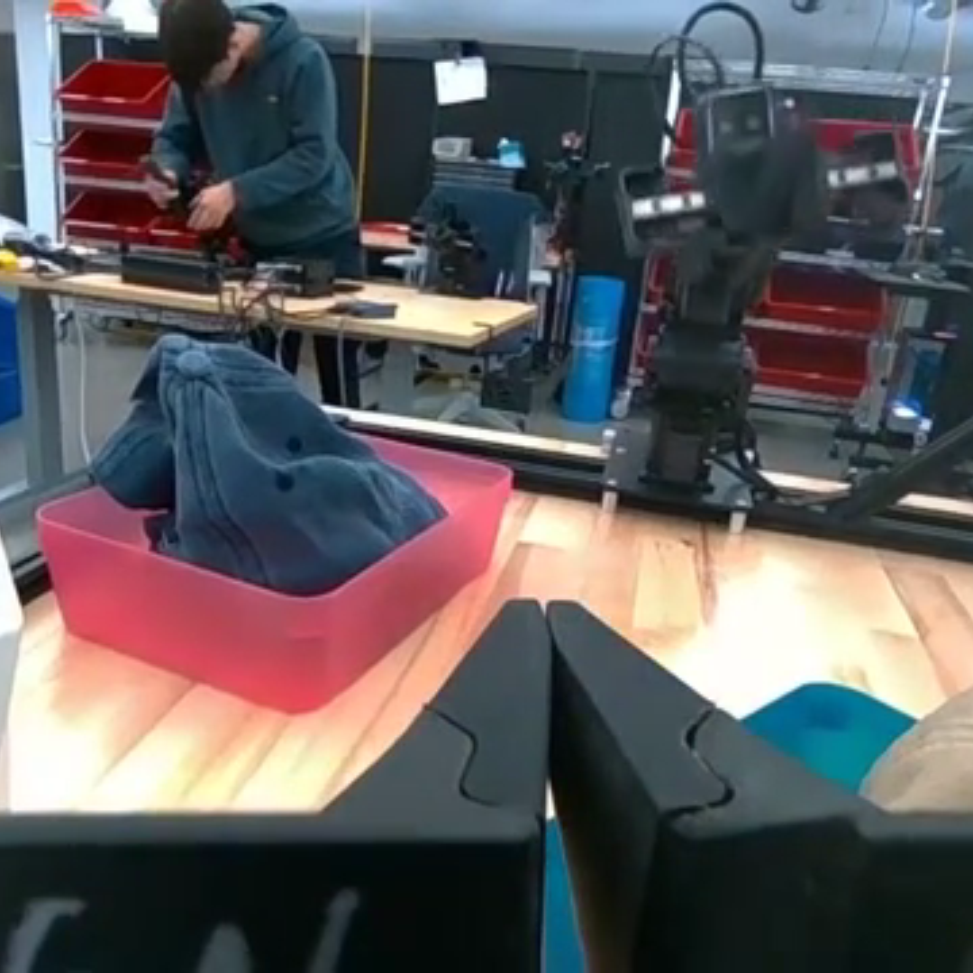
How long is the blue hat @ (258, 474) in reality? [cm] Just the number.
16.2
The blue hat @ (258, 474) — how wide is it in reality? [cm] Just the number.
11.6
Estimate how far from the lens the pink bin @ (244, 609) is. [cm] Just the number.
42.0
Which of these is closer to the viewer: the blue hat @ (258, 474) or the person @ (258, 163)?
blue hat
